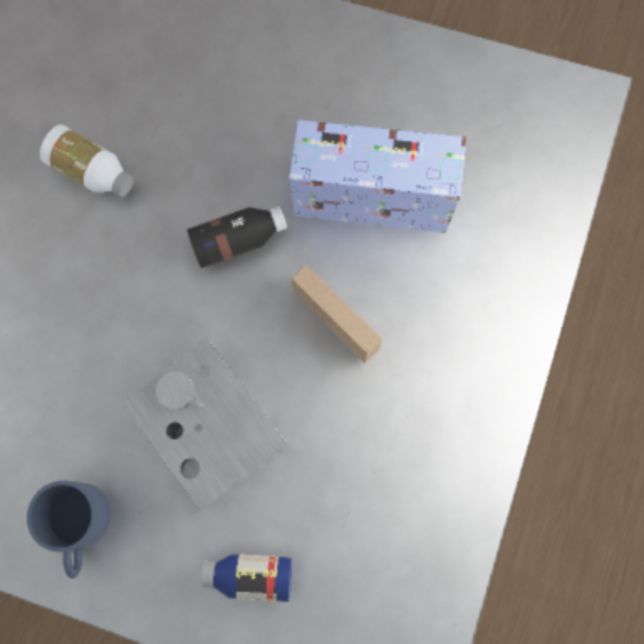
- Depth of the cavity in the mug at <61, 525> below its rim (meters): 0.065
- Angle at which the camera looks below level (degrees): 78
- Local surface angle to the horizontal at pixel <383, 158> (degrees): 0
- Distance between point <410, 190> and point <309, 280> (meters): 0.159
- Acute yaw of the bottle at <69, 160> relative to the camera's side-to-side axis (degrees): 31
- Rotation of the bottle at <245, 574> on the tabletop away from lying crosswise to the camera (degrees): 2
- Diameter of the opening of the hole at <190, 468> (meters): 0.024
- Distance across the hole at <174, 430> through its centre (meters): 0.021
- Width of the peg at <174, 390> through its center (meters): 0.044
